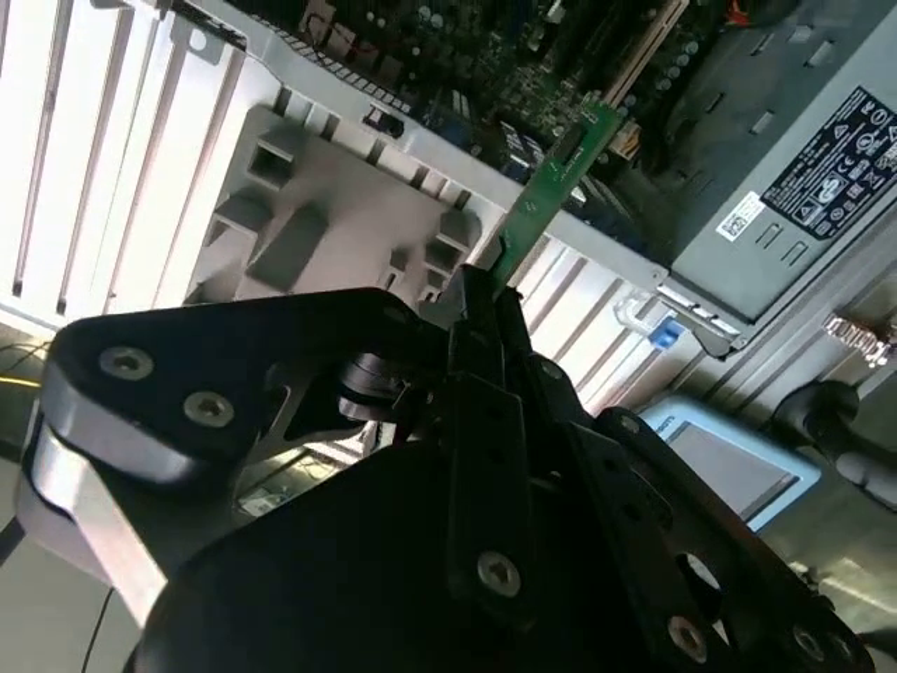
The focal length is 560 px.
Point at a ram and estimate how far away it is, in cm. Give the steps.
Location: (559, 174)
Edge pixels: (491, 268), (608, 105)
Apparent size = sqrt((608 - 491)**2 + (268 - 105)**2) = 201 px
Real size ~ 5.6 cm
Depth = focal length * real size / apparent size = 560 * 5.6 / 201 = 15.6 cm
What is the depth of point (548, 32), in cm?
37.8
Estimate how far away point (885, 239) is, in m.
0.468
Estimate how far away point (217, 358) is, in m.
0.083
